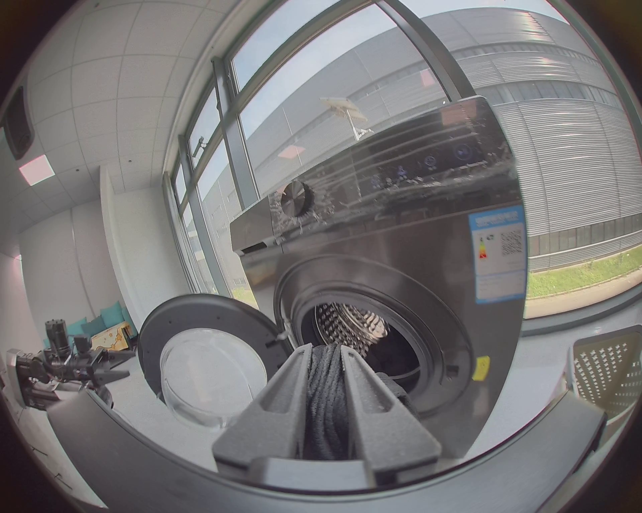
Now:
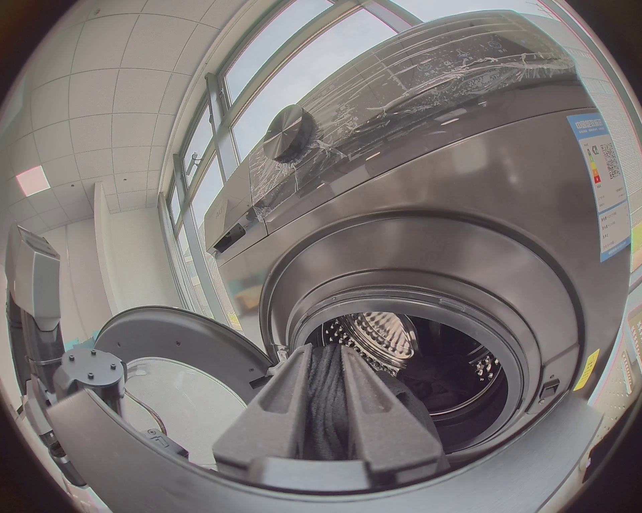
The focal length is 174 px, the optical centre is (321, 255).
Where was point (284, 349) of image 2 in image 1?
[289, 321]
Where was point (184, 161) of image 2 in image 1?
[190, 142]
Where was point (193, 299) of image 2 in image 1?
[196, 274]
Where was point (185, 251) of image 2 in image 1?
[190, 226]
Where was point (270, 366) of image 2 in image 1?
[279, 333]
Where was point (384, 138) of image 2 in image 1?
[348, 222]
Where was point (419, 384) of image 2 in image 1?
[382, 354]
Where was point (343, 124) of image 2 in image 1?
[327, 207]
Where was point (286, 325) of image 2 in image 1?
[291, 306]
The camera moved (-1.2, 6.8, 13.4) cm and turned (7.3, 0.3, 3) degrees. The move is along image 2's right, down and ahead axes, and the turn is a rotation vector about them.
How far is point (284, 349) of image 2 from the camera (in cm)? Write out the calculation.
Match in image 1: (289, 321)
Lens distortion: too large to triangulate
Estimated depth ≈ 27.9 cm
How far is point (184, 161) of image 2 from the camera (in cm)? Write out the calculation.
Match in image 1: (190, 142)
Lens distortion: too large to triangulate
Estimated depth ≈ 213.3 cm
